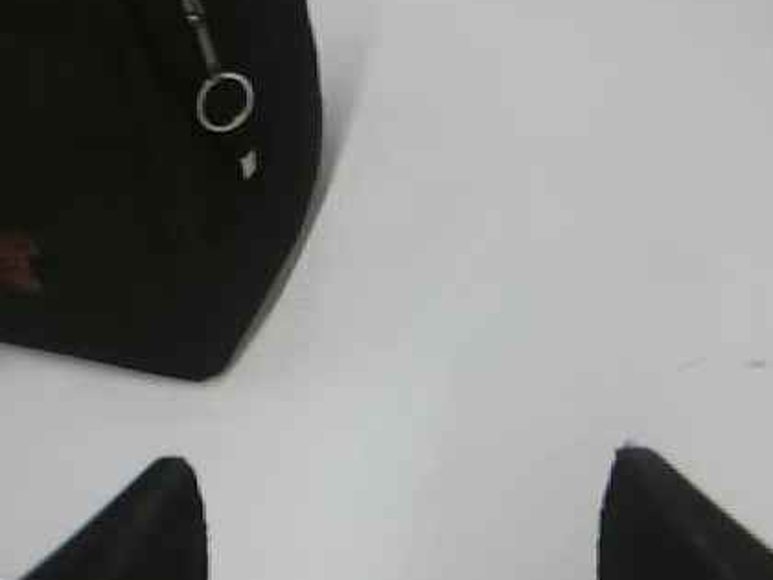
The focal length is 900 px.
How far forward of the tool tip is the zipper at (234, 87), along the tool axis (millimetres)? 259 mm
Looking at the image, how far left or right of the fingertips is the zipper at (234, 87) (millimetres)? Left by 61 mm
